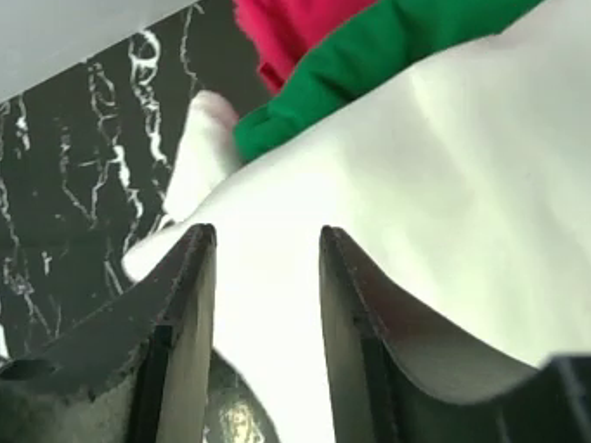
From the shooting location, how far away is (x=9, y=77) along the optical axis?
0.470m

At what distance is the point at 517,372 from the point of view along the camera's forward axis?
74 millimetres

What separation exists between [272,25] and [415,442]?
247 mm

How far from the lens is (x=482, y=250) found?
196 millimetres

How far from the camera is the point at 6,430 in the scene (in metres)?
0.043

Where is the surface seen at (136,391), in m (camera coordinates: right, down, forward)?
(-0.016, 0.017, 0.068)

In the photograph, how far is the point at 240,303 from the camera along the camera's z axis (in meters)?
0.254

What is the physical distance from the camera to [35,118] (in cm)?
49.8

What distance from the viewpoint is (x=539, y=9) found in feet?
0.603

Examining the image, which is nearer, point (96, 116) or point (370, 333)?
point (370, 333)

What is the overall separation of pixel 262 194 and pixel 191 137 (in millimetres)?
82

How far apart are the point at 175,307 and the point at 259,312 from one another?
15.4 cm

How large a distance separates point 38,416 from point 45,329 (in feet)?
1.597

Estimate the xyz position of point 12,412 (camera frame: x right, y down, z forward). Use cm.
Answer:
(-1.8, 1.2, 4.3)

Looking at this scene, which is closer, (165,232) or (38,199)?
(165,232)

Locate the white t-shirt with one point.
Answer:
[543, 182]

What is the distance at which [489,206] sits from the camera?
193mm
